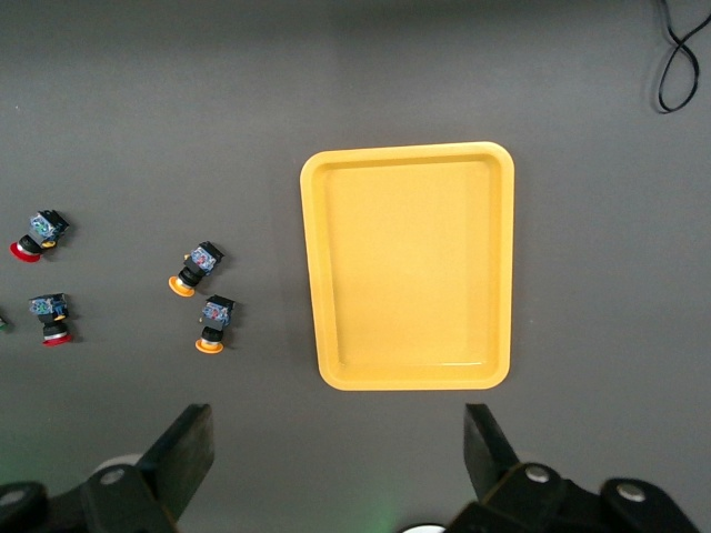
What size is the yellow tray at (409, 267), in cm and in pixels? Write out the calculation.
Real size ≈ 33.4 cm
Edges: (406, 147), (413, 390)
Size in the image = √((413 − 406)² + (390 − 147)²) = 243 px
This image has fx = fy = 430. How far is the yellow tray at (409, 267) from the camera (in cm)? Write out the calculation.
Depth = focal length × real size / size in the image = 430 × 33.4 / 243 = 59.1 cm
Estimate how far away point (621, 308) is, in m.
0.58
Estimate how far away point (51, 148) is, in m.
0.60
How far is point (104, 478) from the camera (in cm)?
10.4
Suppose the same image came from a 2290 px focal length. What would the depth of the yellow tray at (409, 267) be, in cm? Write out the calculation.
Depth = focal length × real size / size in the image = 2290 × 33.4 / 243 = 314.8 cm
